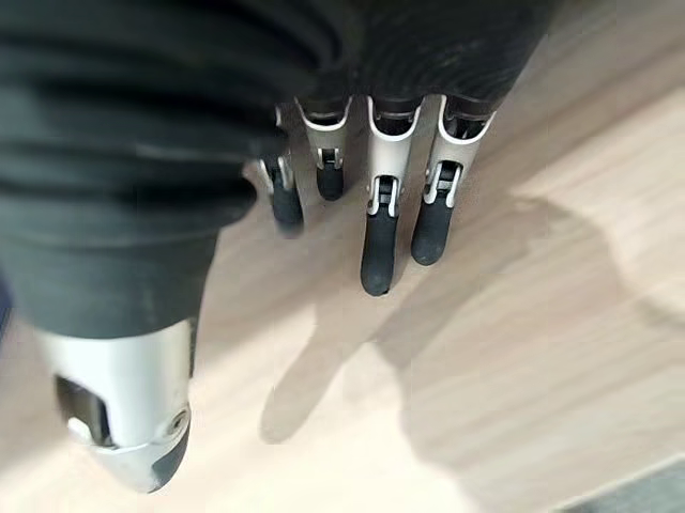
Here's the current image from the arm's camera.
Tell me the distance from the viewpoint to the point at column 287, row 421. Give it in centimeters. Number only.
15.7
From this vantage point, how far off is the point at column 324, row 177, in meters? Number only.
0.162
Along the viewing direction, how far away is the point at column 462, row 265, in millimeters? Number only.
149
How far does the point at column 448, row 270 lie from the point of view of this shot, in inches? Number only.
5.9
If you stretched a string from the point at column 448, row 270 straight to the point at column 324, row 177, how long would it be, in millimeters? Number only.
72
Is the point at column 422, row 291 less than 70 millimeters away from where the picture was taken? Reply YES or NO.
NO
